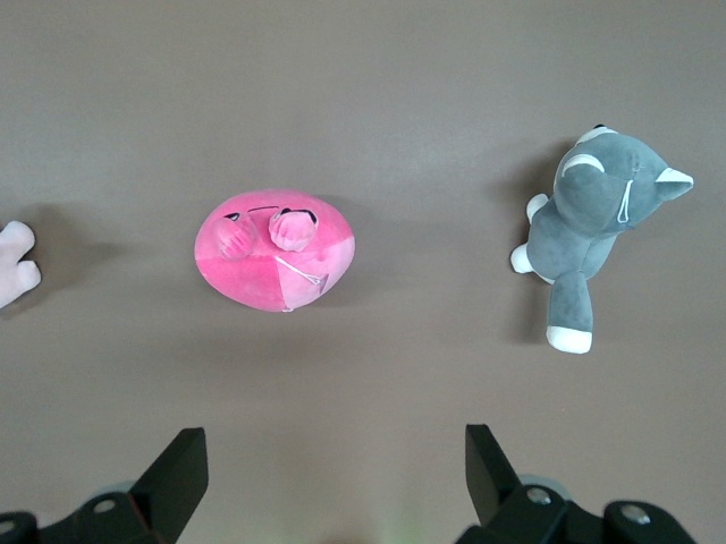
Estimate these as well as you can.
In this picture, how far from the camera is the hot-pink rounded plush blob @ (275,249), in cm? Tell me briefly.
The hot-pink rounded plush blob @ (275,249) has a depth from the camera of 46.4 centimeters.
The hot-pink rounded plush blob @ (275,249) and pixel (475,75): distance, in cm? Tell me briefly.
Measured in 3D, the distance from the hot-pink rounded plush blob @ (275,249) to pixel (475,75) is 35.9 centimeters.
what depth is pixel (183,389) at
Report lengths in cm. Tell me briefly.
From the lens, pixel (183,389) is about 64.5 centimeters away.
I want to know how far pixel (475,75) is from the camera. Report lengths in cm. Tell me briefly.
Pixel (475,75) has a depth from the camera of 58.0 centimeters.
